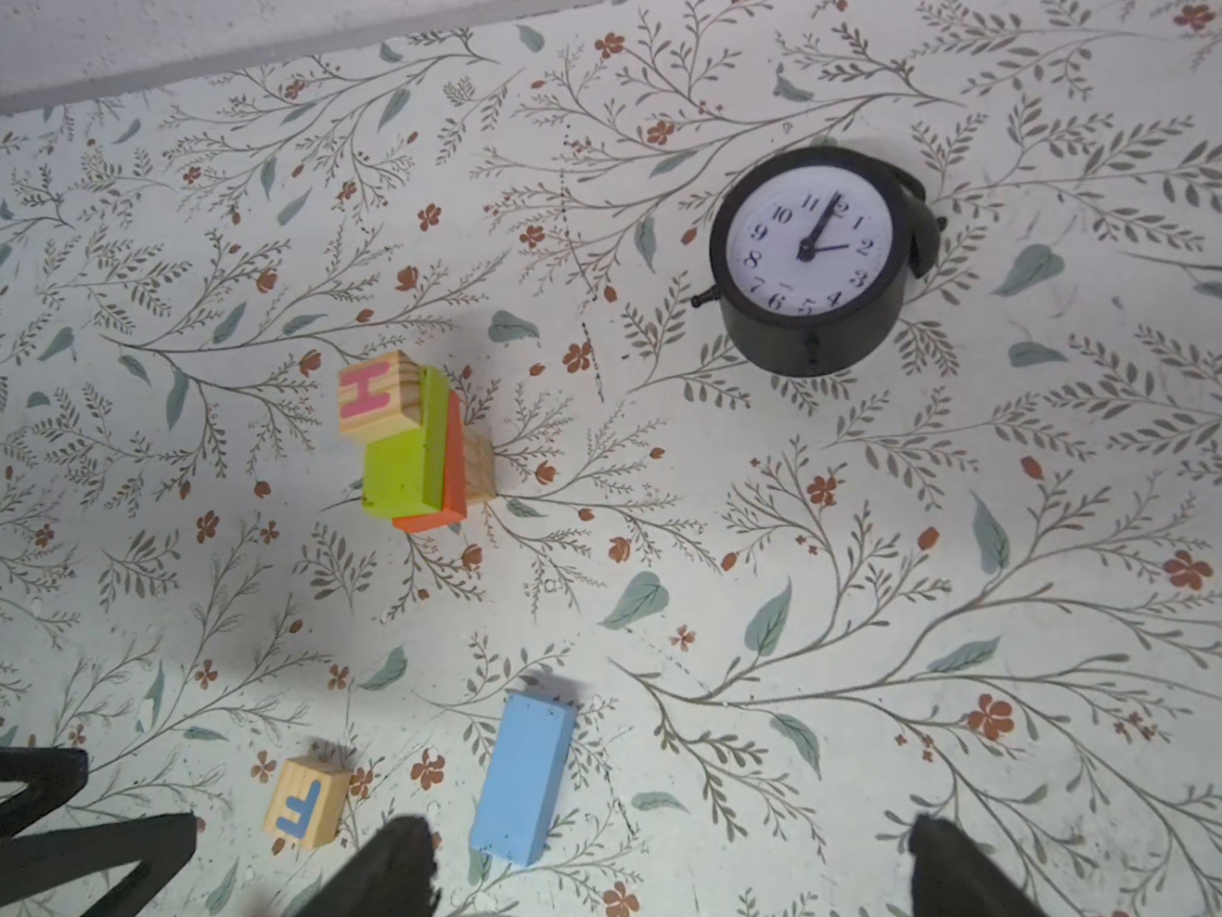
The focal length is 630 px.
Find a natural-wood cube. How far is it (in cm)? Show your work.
Pixel: (303, 814)
Edge pixels: (274, 794), (340, 811)
Apparent span = sqrt((340 - 274)**2 + (811 - 794)**2) = 68 px
Physical span ~ 3.2 cm
Distance from the camera = focal length * physical span / apparent span = 630 * 3.2 / 68 = 29.6 cm
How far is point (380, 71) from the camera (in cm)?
42.5
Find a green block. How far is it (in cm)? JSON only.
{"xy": [403, 462], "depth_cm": 26.4}
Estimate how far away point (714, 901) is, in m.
0.248
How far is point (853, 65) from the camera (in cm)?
33.3
